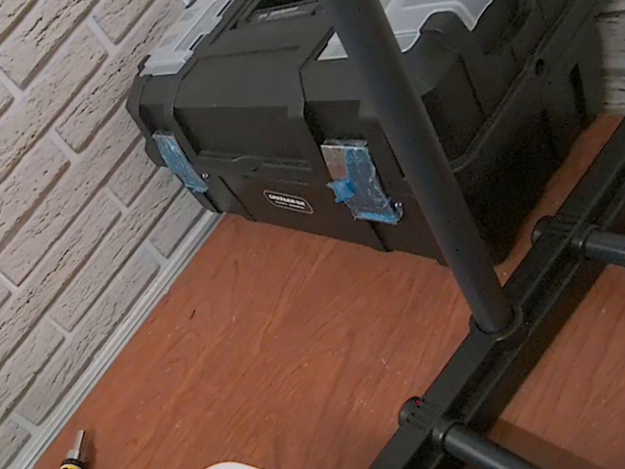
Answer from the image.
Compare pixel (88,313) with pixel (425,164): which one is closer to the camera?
pixel (425,164)
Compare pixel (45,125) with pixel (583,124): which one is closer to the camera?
pixel (583,124)
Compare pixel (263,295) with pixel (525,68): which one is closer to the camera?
pixel (525,68)
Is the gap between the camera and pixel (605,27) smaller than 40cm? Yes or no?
no
